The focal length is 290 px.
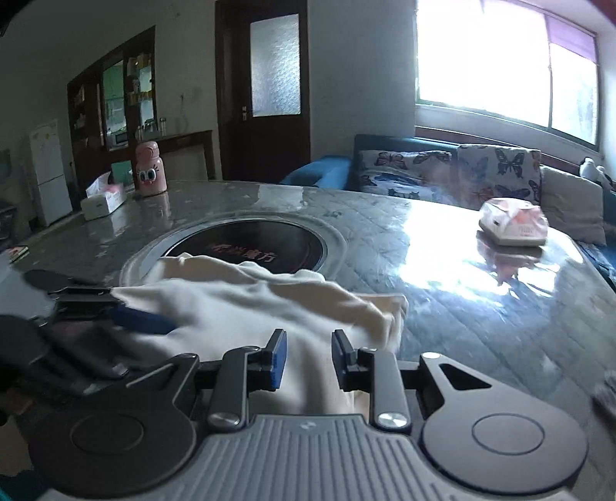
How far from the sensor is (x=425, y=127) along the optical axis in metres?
1.889

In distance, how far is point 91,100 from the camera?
2.690m

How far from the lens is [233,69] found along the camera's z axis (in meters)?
2.111

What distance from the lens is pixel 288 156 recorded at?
234.5cm

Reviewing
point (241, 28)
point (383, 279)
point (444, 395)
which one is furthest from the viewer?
point (241, 28)

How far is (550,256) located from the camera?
1.175ft

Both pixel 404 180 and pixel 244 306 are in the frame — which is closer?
pixel 244 306

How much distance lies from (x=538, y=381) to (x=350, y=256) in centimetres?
26.8

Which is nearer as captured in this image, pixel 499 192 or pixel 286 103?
pixel 499 192

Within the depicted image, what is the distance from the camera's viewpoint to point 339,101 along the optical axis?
1841mm

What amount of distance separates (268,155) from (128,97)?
6.750 feet

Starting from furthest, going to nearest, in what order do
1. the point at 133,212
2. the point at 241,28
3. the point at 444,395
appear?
the point at 241,28 → the point at 133,212 → the point at 444,395

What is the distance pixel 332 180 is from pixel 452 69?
1866mm

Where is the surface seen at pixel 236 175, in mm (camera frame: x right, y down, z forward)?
(-693, -879, 2586)

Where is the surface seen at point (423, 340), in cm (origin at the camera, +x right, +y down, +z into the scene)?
(10.1, 6.5, 23.2)

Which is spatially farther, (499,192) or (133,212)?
(499,192)

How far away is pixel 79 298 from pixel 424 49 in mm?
2958

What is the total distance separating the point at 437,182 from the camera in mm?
1632

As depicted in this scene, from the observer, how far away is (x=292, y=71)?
210.6 centimetres

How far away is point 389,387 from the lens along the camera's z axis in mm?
70

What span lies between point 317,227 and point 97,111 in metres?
4.419

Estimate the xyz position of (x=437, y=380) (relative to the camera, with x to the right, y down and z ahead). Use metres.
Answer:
(0.036, 0.031, 0.069)

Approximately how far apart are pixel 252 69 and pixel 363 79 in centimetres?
113.3
